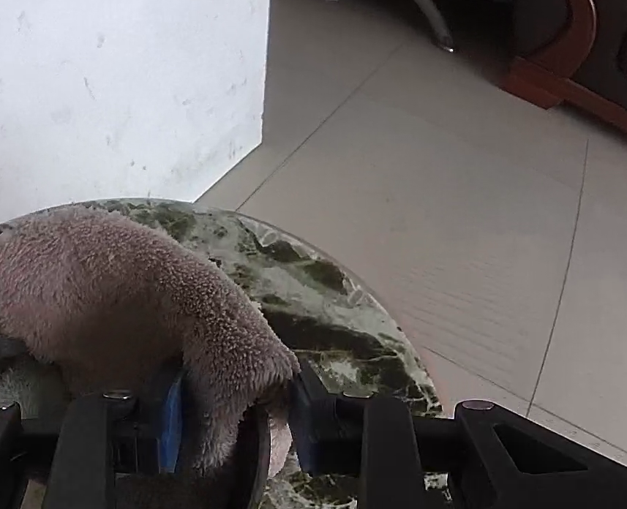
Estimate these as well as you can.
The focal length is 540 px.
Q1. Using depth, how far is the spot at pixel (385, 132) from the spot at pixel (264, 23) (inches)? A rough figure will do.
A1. 16 in

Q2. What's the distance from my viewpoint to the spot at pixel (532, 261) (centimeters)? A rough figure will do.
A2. 99 cm

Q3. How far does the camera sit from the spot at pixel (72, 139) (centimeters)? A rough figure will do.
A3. 61 cm

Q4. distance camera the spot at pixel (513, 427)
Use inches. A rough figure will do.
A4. 3 in

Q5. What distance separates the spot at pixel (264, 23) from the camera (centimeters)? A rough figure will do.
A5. 90 cm

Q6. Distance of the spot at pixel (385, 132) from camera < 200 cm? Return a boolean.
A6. true

